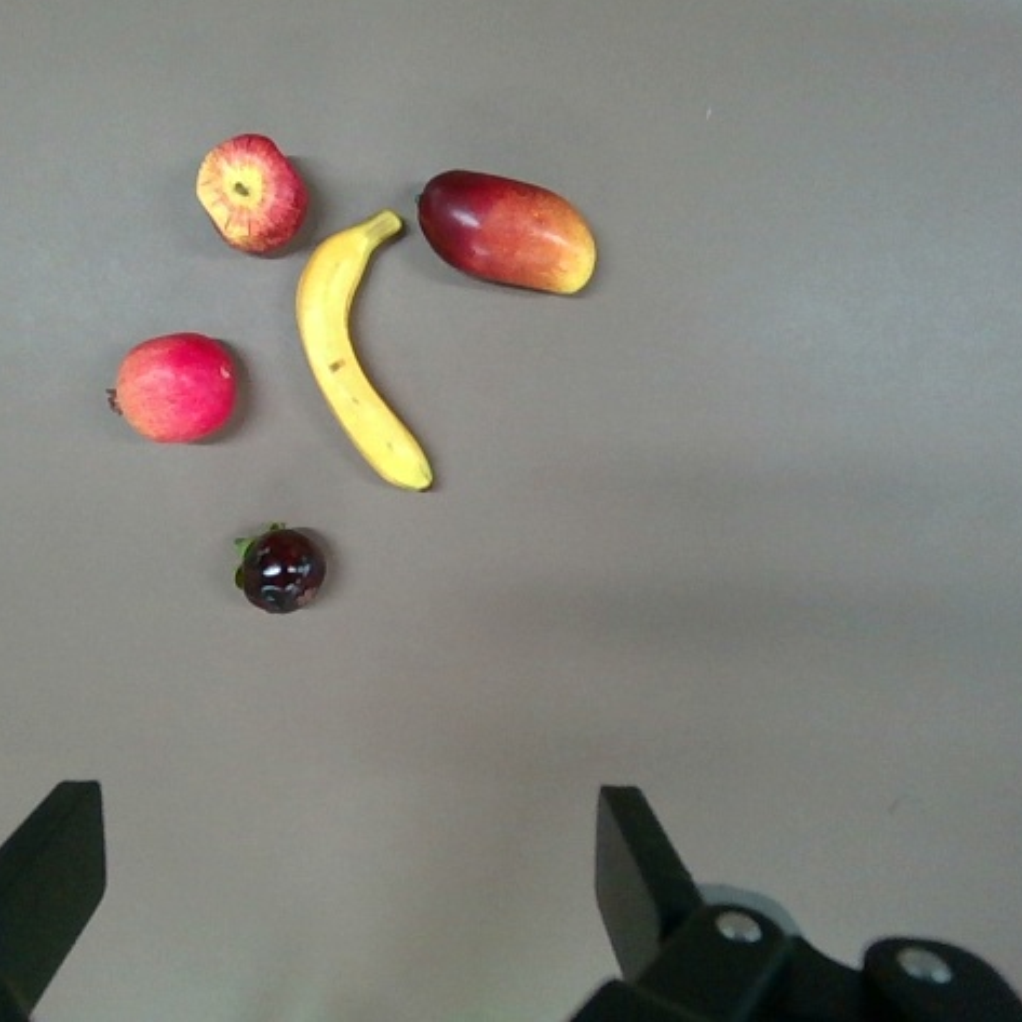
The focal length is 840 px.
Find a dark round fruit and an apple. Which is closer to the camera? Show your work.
Dark round fruit: pixel (281, 567), depth ≈ 58.1 cm
Apple: pixel (253, 195), depth ≈ 52.5 cm
Depths: 52.5 < 58.1
Closer to the camera: apple
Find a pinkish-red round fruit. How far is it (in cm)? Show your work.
Location: (176, 385)
Edges: (115, 387), (234, 387)
Size in pixels = 234 − 115 = 119 px
Actual size ≈ 7.7 cm
Depth = focal length × actual size / size in pixels = 840 × 7.7 / 119 = 54.4 cm
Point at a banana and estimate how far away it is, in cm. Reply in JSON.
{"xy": [331, 277], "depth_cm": 55.8}
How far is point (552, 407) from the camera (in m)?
0.599
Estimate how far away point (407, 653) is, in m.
0.635
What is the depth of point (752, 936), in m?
0.102
